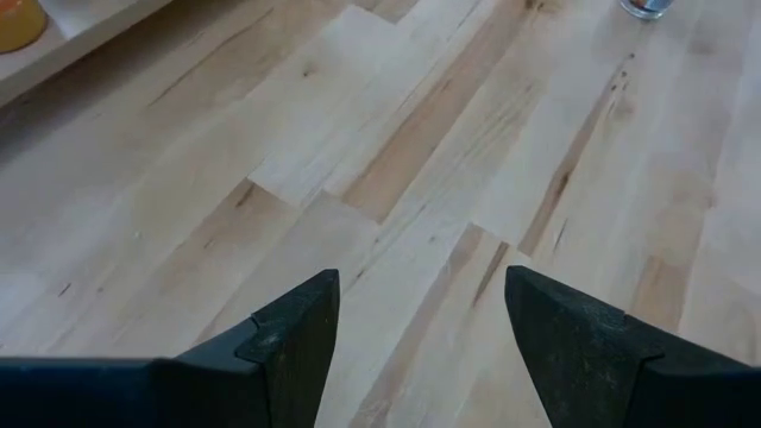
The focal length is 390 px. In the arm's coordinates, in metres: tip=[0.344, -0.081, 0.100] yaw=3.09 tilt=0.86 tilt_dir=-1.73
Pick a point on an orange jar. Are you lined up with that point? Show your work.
Orange jar: at (27, 33)
Where the gripper would land if lowered vertically: (378, 349)
Error right in the image ≈ -0.201 m
Error up in the image ≈ 0.155 m
Image right, in the arm's axes = (cos(yaw), sin(yaw)) = (cos(3.09), sin(3.09)) = (-0.999, 0.052)
Image up, in the arm's axes = (-sin(yaw), cos(yaw)) = (-0.052, -0.999)
Move = error right × image right + error up × image up = -0.201 × (-0.999, 0.052) + 0.155 × (-0.052, -0.999) = (0.193, -0.165) m
New position = tip + move = (0.344, -0.081) + (0.193, -0.165) = (0.537, -0.246) m
Length of the move = √(0.193² + (-0.165)²) = 0.254 m
Lined up (within 0.02 m)? 0.254 ≥ 0.02, so no
